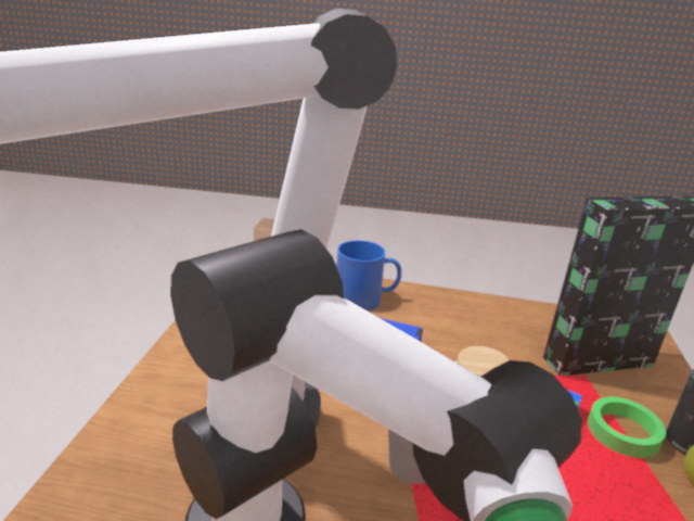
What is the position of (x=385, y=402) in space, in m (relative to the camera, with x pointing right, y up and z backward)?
(0.030, -0.112, -0.444)

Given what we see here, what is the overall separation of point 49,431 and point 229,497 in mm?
1346

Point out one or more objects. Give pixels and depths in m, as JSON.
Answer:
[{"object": "mug", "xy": [364, 272], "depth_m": 1.034}, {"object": "box", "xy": [621, 283], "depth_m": 0.870}]

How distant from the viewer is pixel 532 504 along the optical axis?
15.95 inches

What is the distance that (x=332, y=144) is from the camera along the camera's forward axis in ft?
1.966

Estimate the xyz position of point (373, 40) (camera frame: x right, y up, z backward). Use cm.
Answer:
(2.6, 21.2, -54.3)

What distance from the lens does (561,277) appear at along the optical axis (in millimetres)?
2692

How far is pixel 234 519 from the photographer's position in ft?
1.849

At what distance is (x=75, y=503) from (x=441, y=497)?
442 millimetres

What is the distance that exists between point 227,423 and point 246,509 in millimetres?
116

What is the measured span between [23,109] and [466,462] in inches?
17.43

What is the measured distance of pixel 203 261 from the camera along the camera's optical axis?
0.426 meters

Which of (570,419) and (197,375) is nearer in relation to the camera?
(570,419)

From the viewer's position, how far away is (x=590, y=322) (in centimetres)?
89.3

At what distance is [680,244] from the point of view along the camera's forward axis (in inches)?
33.91

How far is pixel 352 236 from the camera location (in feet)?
9.691

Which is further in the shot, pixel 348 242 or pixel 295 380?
pixel 348 242

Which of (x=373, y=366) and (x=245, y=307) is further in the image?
(x=373, y=366)
